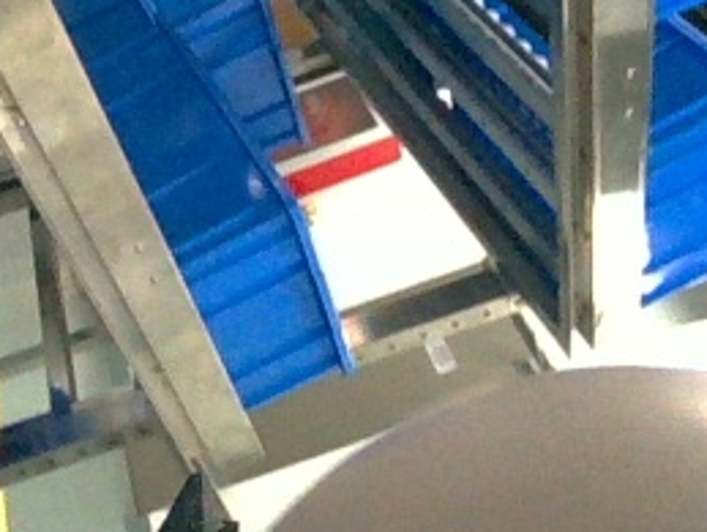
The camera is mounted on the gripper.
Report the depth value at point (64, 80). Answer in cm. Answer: approximately 95.6 centimetres
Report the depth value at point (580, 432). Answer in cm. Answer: approximately 7.8 centimetres
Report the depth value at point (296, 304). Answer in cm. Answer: approximately 137.3 centimetres
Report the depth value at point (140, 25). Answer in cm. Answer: approximately 151.5 centimetres
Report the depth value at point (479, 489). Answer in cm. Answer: approximately 7.6 centimetres
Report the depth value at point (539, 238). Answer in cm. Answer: approximately 155.4 centimetres
